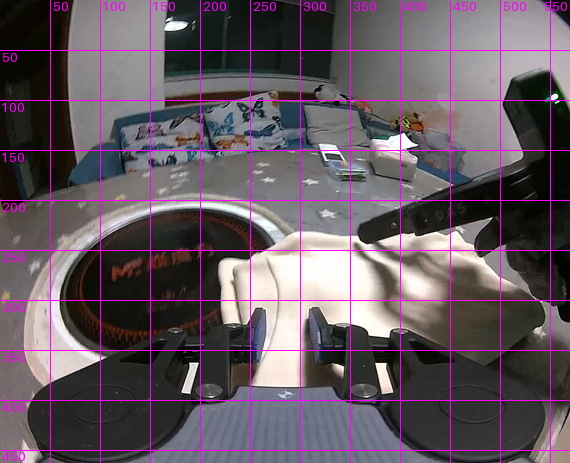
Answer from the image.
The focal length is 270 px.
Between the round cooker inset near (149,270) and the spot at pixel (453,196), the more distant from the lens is the round cooker inset near (149,270).
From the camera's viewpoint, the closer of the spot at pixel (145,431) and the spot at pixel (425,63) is the spot at pixel (145,431).
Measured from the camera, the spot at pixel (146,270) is 0.232 m away.
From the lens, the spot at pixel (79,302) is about 0.185 m away.
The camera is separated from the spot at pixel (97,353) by 0.148 m.
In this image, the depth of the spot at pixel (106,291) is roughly 0.203 m.
